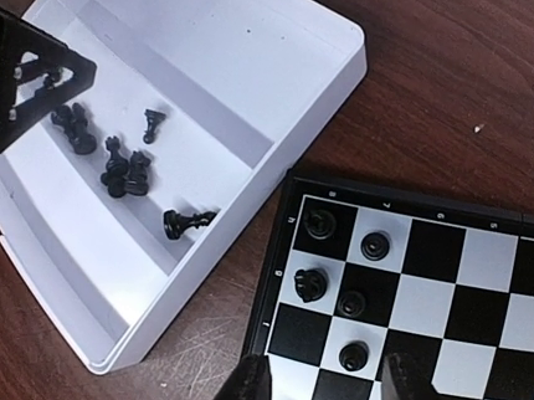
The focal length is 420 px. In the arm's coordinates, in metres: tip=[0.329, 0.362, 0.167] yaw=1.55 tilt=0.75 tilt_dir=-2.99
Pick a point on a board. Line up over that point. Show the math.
Board: at (507, 308)
Where the gripper would land: (364, 327)
Error right in the image ≈ 0.081 m
Error up in the image ≈ 0.005 m
Image right, in the arm's axes = (cos(yaw), sin(yaw)) = (cos(1.55), sin(1.55)) = (0.021, 1.000)
Image up, in the arm's axes = (-sin(yaw), cos(yaw)) = (-1.000, 0.021)
Move = error right × image right + error up × image up = 0.081 × (0.021, 1.000) + 0.005 × (-1.000, 0.021) = (-0.003, 0.081) m
Goal = tip + move = (0.329, 0.362) + (-0.003, 0.081) = (0.326, 0.443) m
Distance to move = √((-0.003)² + 0.081²) = 0.081 m
Lined up to begin with (within 0.02 m)? 0.081 ≥ 0.02, so no
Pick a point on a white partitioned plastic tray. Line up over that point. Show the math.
White partitioned plastic tray: at (193, 36)
Where the gripper would land: (364, 327)
Error right in the image ≈ -0.121 m
Error up in the image ≈ 0.206 m
Image right, in the arm's axes = (cos(yaw), sin(yaw)) = (cos(1.55), sin(1.55)) = (0.021, 1.000)
Image up, in the arm's axes = (-sin(yaw), cos(yaw)) = (-1.000, 0.021)
Move = error right × image right + error up × image up = -0.121 × (0.021, 1.000) + 0.206 × (-1.000, 0.021) = (-0.209, -0.117) m
Goal = tip + move = (0.329, 0.362) + (-0.209, -0.117) = (0.120, 0.245) m
Distance to move = √((-0.209)² + (-0.117)²) = 0.240 m
Lined up to begin with (within 0.02 m)? 0.240 ≥ 0.02, so no
